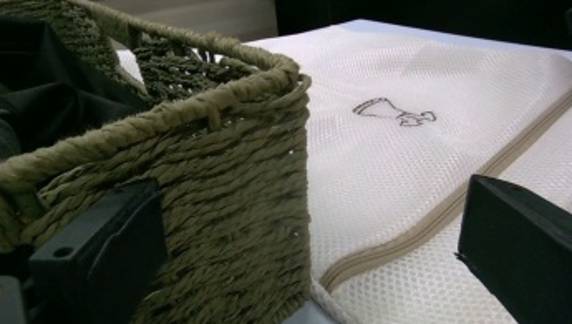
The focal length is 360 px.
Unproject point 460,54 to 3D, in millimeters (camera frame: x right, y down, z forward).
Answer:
(209, -129, 439)

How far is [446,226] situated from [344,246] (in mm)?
66

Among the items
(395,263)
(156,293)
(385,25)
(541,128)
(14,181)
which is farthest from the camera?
(385,25)

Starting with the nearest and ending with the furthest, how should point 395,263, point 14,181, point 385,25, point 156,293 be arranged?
1. point 14,181
2. point 156,293
3. point 395,263
4. point 385,25

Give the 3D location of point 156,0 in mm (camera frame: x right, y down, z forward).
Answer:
(-484, -601, 1343)

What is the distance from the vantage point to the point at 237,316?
5.77 inches

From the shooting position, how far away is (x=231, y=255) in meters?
0.130

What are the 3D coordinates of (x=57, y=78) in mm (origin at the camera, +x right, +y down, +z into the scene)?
(-144, -52, 222)

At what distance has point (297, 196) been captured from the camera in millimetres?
140

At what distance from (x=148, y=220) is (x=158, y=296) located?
0.051 meters

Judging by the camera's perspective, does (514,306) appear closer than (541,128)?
Yes

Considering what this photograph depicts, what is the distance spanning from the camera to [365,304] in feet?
0.586

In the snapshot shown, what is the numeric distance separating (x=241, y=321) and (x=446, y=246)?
12.6 centimetres

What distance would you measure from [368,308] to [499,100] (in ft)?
0.932

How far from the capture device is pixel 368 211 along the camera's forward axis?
23.4cm

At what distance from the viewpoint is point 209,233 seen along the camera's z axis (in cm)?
11.9

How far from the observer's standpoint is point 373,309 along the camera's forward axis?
17.7cm

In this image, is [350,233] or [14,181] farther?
[350,233]

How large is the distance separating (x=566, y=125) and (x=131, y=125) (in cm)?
36.0

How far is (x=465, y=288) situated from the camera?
0.184 metres

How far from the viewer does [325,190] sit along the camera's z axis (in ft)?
0.844

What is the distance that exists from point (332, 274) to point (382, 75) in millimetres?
314

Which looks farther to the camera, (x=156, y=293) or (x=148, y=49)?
(x=148, y=49)
